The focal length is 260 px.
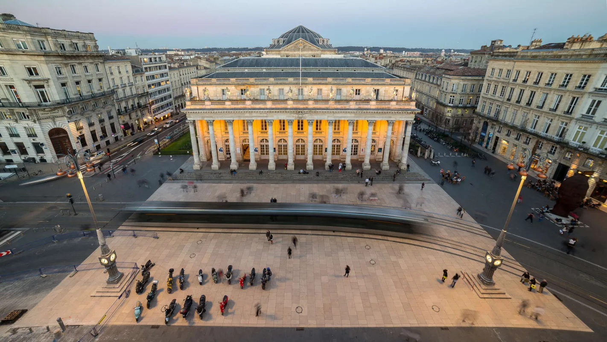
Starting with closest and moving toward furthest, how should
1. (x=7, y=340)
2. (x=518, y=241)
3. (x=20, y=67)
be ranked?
(x=7, y=340) < (x=518, y=241) < (x=20, y=67)

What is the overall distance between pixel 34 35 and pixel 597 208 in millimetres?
90979

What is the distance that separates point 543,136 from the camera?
141ft

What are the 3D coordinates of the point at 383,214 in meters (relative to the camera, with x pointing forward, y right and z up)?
(28.94, 8.97, -4.88)

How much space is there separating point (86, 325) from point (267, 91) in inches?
1351

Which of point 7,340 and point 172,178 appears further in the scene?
point 172,178

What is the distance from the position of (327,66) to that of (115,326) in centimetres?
4774

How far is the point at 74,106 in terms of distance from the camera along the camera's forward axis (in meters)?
50.3

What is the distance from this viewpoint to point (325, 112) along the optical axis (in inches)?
1644

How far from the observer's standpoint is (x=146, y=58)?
73562 millimetres

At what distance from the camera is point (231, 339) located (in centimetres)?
1878

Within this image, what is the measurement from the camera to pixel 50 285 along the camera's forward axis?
2341cm

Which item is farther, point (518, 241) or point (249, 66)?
point (249, 66)

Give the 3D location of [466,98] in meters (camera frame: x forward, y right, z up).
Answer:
(67.31, 42.80, 18.96)

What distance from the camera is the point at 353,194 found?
38.8m

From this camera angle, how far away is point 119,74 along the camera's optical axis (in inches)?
2467

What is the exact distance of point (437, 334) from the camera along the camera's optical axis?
19.2 m

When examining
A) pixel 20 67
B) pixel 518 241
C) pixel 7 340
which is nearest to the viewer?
pixel 7 340

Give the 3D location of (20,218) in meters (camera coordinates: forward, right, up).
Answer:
(33.34, -36.72, -6.12)

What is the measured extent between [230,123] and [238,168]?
8.45m

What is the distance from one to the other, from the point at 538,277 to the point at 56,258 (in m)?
48.2

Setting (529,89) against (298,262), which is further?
(529,89)

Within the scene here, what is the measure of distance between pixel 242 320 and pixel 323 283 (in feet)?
25.1
